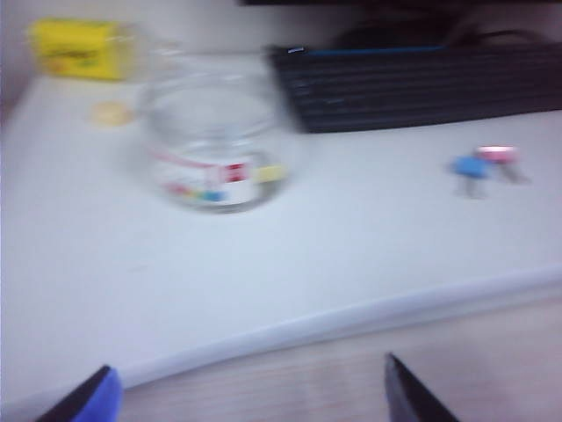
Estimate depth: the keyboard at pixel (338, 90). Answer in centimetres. ~40.4 centimeters.
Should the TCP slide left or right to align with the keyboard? Right.
